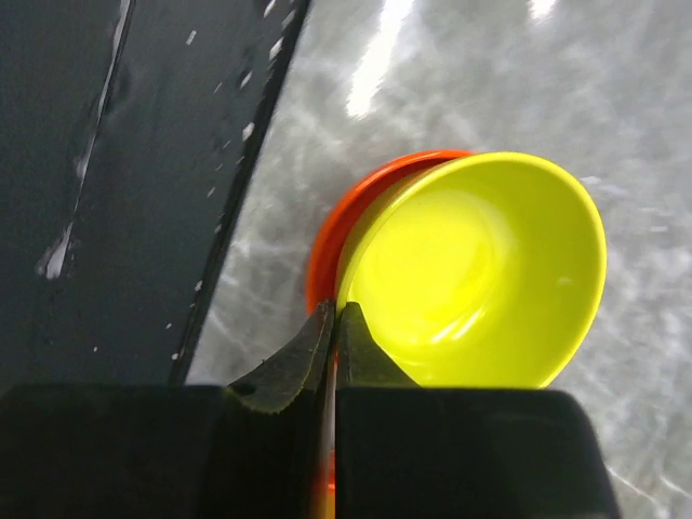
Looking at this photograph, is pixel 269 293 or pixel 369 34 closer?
pixel 369 34

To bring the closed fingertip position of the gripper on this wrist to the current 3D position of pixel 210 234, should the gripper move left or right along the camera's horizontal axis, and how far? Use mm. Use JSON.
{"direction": "left", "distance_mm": 65}

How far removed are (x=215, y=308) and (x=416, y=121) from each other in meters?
0.142

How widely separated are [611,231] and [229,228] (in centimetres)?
23.4

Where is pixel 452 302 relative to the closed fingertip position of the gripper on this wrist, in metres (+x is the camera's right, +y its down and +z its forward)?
(0.050, 0.002, 0.045)

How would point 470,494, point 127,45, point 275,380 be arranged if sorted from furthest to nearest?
point 127,45 → point 275,380 → point 470,494

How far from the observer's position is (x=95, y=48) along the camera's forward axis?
0.565 feet

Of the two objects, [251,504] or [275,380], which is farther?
[275,380]

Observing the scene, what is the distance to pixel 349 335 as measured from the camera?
0.108 meters

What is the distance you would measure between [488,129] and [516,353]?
11.9cm

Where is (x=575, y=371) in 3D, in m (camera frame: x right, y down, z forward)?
(0.157, 0.081, 0.299)

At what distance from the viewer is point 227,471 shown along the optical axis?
3.6 centimetres

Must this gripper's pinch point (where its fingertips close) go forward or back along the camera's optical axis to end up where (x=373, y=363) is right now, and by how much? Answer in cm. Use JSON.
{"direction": "back", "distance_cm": 5.9}

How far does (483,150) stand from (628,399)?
0.775 feet

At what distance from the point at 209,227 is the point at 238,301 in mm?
42

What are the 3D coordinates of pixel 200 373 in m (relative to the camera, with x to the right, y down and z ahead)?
(-0.083, 0.063, 0.229)

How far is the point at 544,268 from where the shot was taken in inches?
7.10

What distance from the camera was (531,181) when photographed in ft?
0.501

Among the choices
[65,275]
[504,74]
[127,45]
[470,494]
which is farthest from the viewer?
[504,74]

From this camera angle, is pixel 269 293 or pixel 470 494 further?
pixel 269 293

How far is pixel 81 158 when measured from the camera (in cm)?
18.3

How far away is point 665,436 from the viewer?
1.142ft

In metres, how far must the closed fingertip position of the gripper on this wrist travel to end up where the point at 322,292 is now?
0.044

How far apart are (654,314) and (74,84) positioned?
1.223 ft

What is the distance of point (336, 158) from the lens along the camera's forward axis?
0.213 metres

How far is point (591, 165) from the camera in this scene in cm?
25.2

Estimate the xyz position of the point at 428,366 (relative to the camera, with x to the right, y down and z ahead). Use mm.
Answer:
(34, 49, 191)
